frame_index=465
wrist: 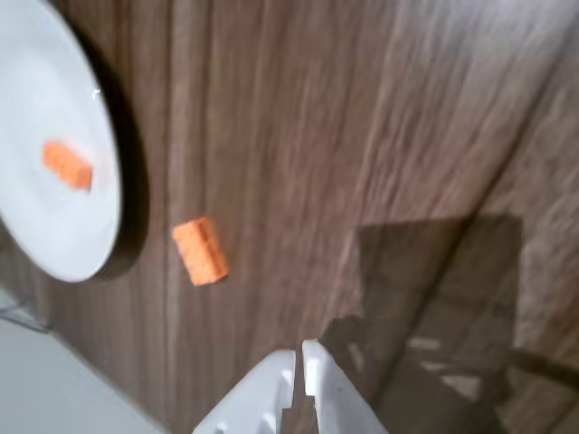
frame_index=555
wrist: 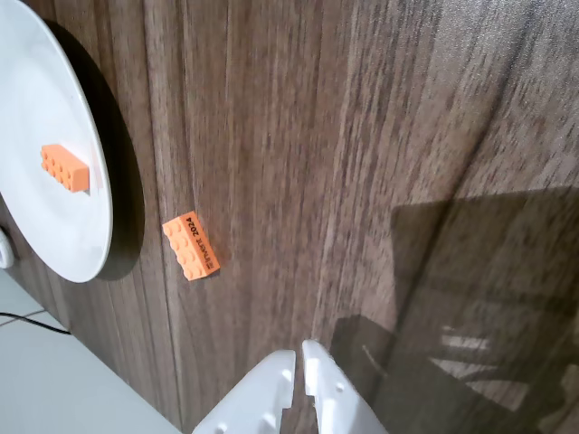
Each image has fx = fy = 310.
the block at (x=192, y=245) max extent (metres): 0.035
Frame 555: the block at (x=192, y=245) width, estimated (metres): 0.020
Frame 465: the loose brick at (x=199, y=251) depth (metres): 0.167
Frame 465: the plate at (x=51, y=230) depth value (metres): 0.256
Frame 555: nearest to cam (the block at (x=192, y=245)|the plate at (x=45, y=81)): block
